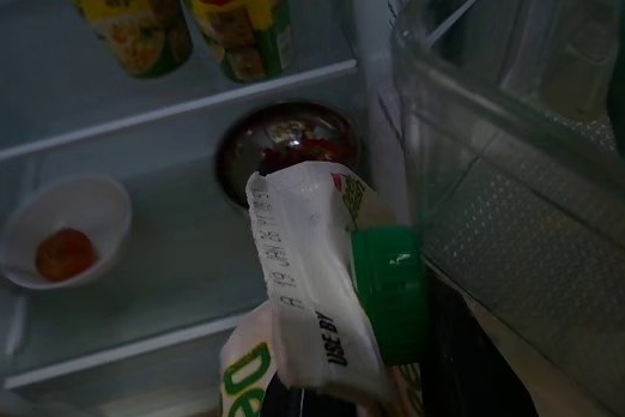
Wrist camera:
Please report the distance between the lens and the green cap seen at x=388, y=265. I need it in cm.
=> 8.0 cm, roughly.
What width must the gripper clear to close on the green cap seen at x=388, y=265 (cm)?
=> Around 1.1 cm across.
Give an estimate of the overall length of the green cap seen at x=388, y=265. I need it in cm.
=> That's around 2.4 cm.
